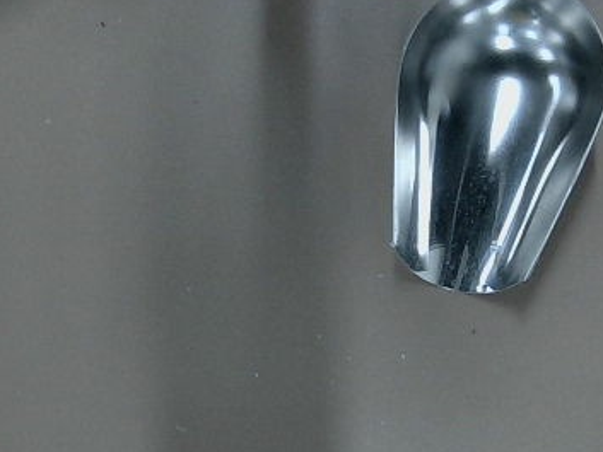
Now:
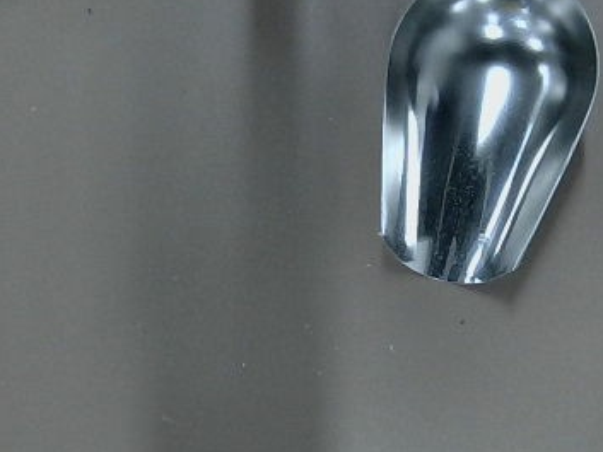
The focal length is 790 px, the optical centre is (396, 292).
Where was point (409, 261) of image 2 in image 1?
[421, 271]
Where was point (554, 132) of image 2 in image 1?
[565, 141]
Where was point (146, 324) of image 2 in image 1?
[159, 335]
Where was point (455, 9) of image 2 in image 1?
[466, 21]
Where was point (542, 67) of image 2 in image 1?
[552, 77]
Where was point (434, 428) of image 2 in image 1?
[447, 438]
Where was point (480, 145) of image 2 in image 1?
[492, 155]
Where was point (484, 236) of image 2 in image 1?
[496, 244]
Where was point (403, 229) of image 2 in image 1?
[415, 238]
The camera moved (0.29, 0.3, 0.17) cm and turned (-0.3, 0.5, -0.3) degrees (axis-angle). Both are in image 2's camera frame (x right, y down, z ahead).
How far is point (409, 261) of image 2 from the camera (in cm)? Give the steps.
Match in image 1: (421, 271)
Lens distortion: small
Corrected for the turn = (421, 271) rotated by (0.3, -0.5, 0.3) degrees = (414, 267)
Shift in y = 267 - 261 = 6 px, too small to triangulate
Depth by eye ~ 38.8 cm
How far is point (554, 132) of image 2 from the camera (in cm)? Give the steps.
Match in image 1: (565, 141)
Lens distortion: small
Corrected for the turn = (565, 141) rotated by (0.3, -0.5, 0.3) degrees = (559, 138)
Shift in y = 138 - 132 = 6 px, too small to triangulate
Depth by eye ~ 37.2 cm
